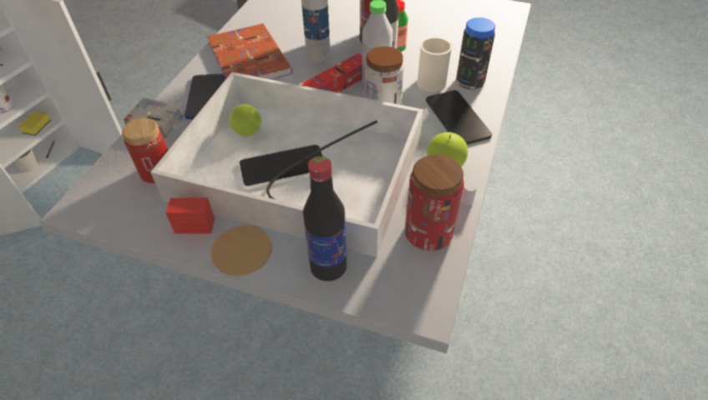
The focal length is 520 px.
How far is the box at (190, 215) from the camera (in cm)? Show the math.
Physical size ≈ 7.4 cm
Opposite edges: (166, 215), (213, 215)
Apparent size = 213 - 166 = 47 px
Distance = focal length · physical size / apparent size = 520 · 7.4 / 47 = 81.9 cm
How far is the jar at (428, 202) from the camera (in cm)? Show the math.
Physical size ≈ 7.7 cm
Opposite edges: (408, 200), (459, 205)
Apparent size = √((459 - 408)² + (205 - 200)²) = 51 px
Distance = focal length · physical size / apparent size = 520 · 7.7 / 51 = 78.5 cm
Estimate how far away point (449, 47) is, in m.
1.10
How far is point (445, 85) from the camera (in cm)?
114.8
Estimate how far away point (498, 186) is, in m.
2.12
